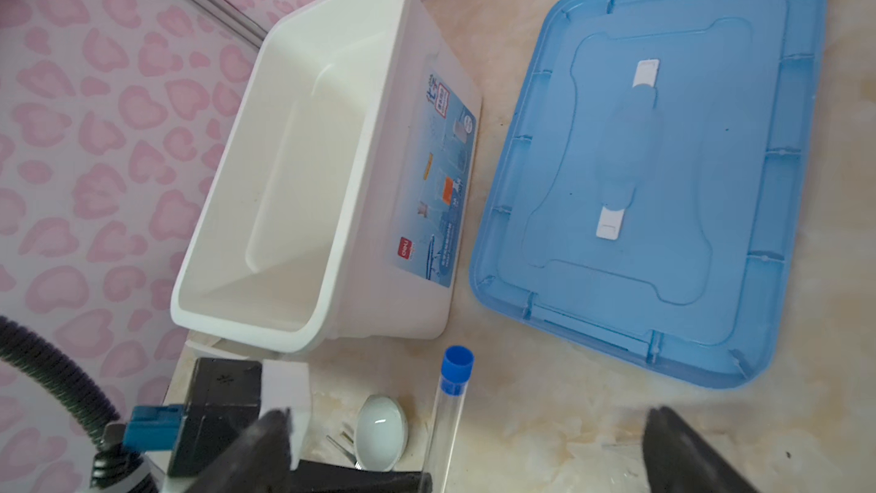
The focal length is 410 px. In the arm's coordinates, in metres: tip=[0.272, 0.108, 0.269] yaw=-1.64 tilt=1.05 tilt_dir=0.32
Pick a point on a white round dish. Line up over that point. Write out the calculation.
White round dish: pixel (383, 429)
Going straight down, the gripper lands at: (668, 422)
Error right in the image ≈ -0.256 m
Error up in the image ≈ -0.006 m
Image right, in the arm's axes = (cos(yaw), sin(yaw)) = (cos(-1.64), sin(-1.64)) = (-0.069, -0.998)
Image up, in the arm's axes = (-sin(yaw), cos(yaw)) = (0.998, -0.069)
Move = error right × image right + error up × image up = -0.256 × (-0.069, -0.998) + (-0.006) × (0.998, -0.069) = (0.012, 0.256) m
Goal = tip + move = (0.272, 0.108) + (0.012, 0.256) = (0.284, 0.364) m
Distance to move = √(0.012² + 0.256²) = 0.256 m
Lined up to begin with (within 0.02 m)? 0.256 ≥ 0.02, so no
